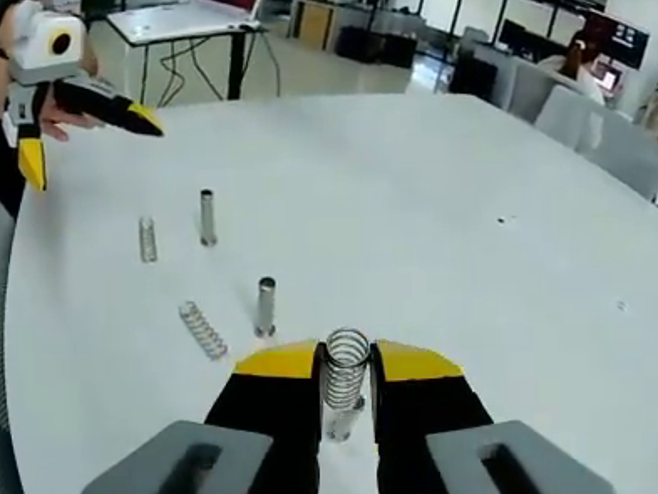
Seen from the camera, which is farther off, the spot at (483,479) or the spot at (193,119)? spot at (193,119)
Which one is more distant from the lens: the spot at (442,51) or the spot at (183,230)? spot at (442,51)
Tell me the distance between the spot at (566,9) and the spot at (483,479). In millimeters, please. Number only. 6031
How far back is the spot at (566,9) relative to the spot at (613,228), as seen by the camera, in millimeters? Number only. 2896
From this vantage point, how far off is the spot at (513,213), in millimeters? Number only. 552
